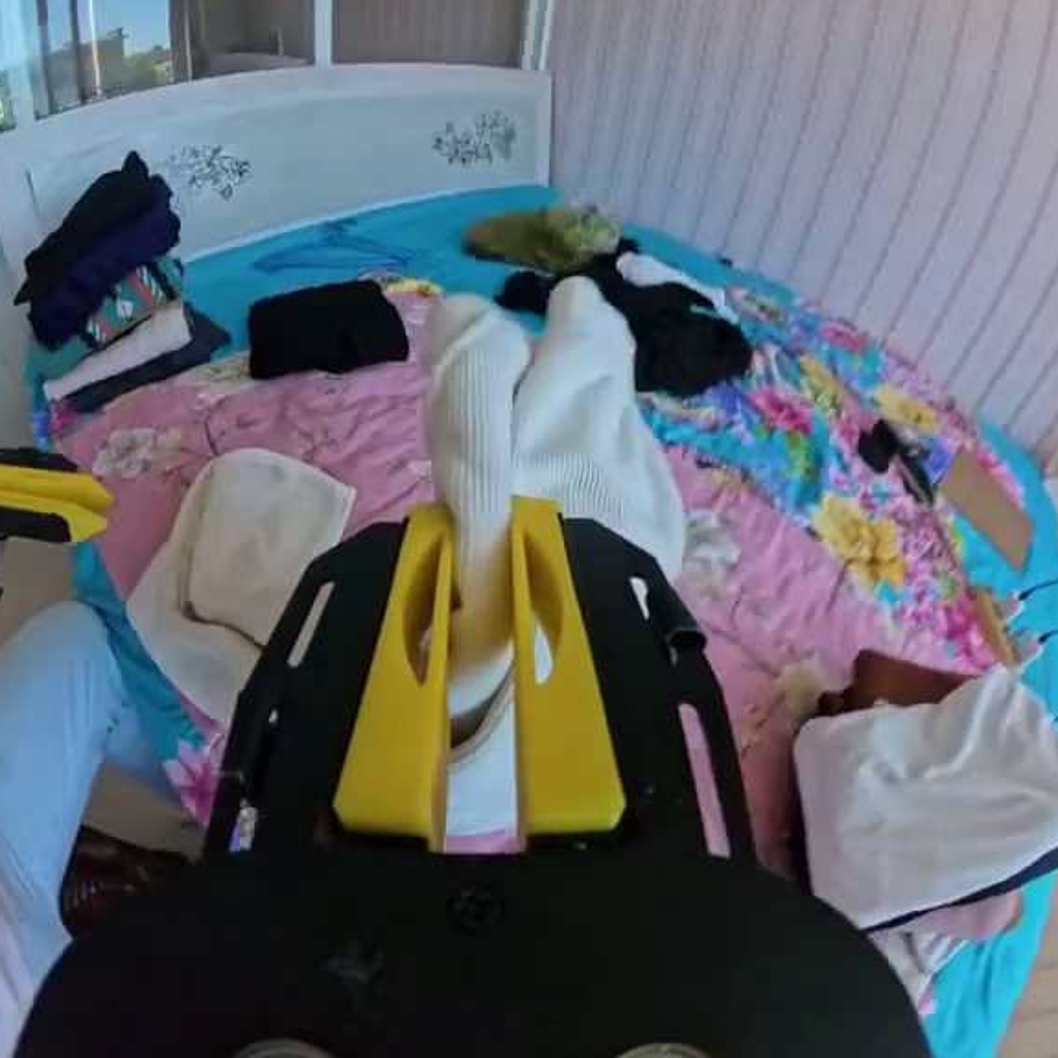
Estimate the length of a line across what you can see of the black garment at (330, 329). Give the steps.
True size ≈ 31.8 cm
Edges: (250, 343), (400, 318)
Size in pixels = √((400 - 250)² + (343 - 318)²) = 152 px
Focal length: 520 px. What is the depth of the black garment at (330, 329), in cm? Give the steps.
Distance from the camera = focal length · true size / size in pixels = 520 · 31.8 / 152 = 108.8 cm
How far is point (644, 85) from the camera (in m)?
1.486
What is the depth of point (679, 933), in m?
0.040
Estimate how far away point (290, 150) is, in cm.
124.6
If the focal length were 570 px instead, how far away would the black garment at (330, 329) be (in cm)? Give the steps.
Distance from the camera = focal length · true size / size in pixels = 570 · 31.8 / 152 = 119.2 cm
